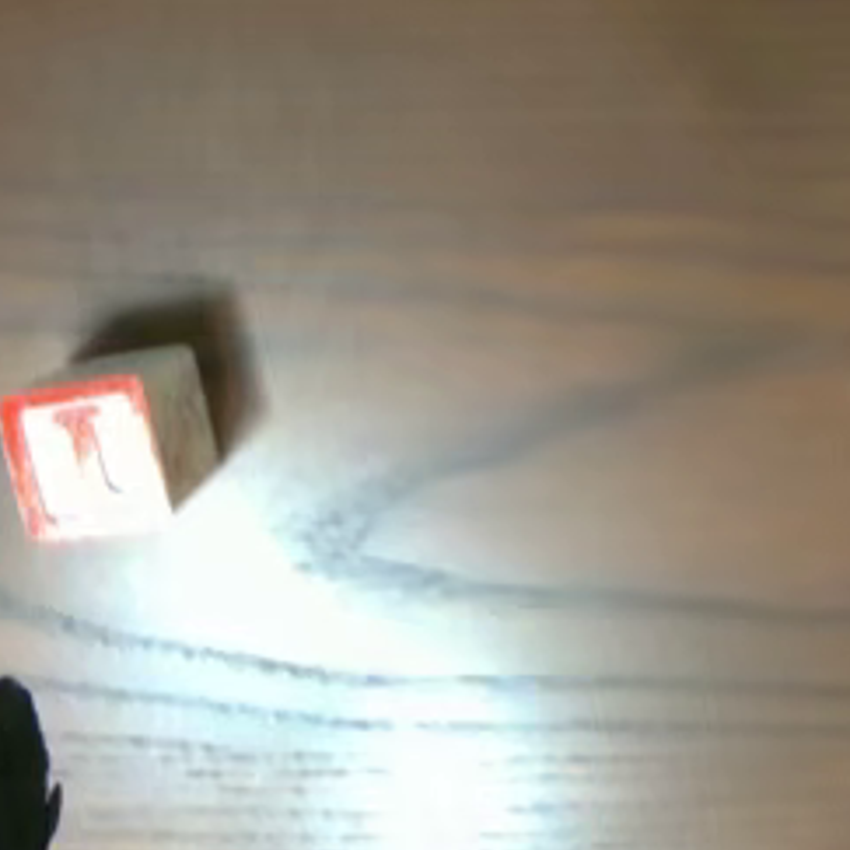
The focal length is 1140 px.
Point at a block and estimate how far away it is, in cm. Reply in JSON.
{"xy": [106, 435], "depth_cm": 22.0}
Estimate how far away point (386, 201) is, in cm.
24.1
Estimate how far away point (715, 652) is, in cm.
25.8
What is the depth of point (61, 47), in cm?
23.6
